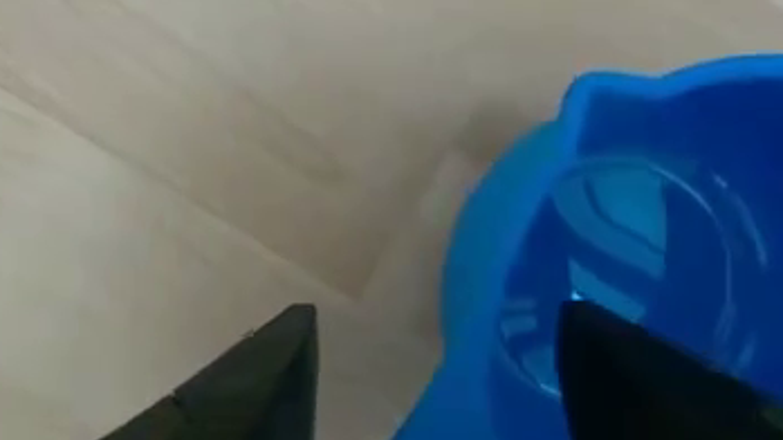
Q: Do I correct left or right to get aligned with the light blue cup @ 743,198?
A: Going by the photo, right.
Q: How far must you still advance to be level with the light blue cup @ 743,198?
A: 0.8 inches.
